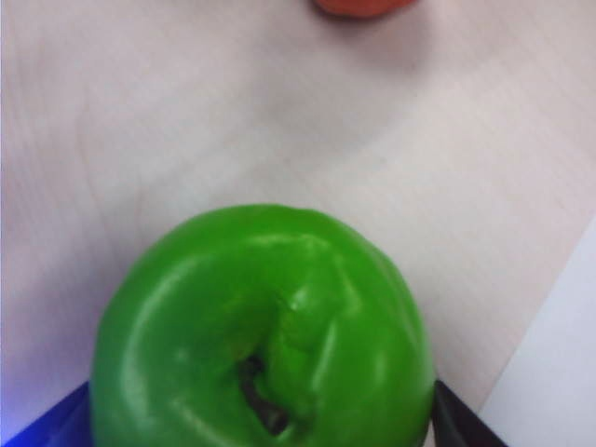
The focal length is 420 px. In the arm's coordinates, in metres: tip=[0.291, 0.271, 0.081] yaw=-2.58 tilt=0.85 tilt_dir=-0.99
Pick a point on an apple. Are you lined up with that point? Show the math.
Apple: pixel (261, 327)
Spot straight below the gripper: (263, 387)
Gap right in the image: about 0.001 m
Gap up in the image: about 0.013 m
Image right, in the arm's axes = (cos(yaw), sin(yaw)) = (cos(-2.58), sin(-2.58)) = (-0.846, -0.533)
Image up, in the arm's axes = (-sin(yaw), cos(yaw)) = (0.533, -0.846)
Move = gap right * image right + gap up * image up = 0.001 * (-0.846, -0.533) + 0.013 * (0.533, -0.846) = (0.006, -0.012) m
Target = tip + move = (0.291, 0.271) + (0.006, -0.012) = (0.297, 0.259) m
Distance to move = sqrt(0.006^2 + (-0.012)^2) = 0.013 m
Lined up (within 0.02 m)? 0.013 < 0.02, so yes
